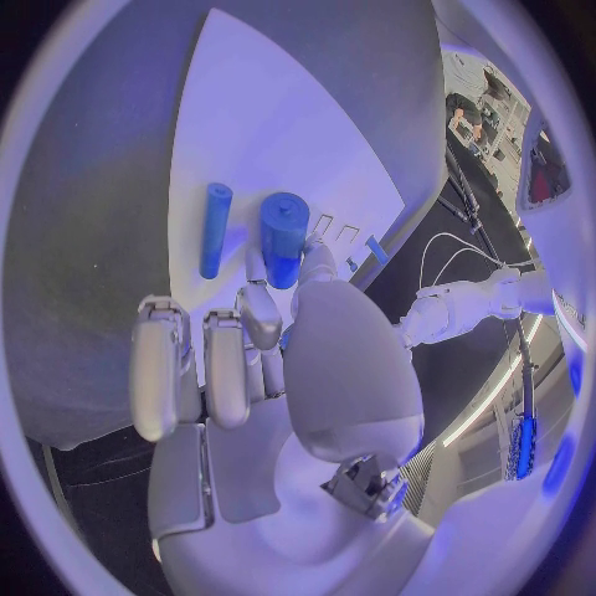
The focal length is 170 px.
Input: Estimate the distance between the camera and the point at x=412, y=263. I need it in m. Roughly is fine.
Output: About 0.62 metres from the camera.
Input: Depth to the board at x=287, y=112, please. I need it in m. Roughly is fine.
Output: I'd say 0.07 metres.
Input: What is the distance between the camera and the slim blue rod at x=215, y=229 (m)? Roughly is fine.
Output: Approximately 0.08 metres.
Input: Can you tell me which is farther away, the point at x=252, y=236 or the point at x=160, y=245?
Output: That's the point at x=252, y=236.
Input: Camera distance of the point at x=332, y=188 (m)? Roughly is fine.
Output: Close to 0.14 metres.
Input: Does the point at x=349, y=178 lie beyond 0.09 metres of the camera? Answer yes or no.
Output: yes
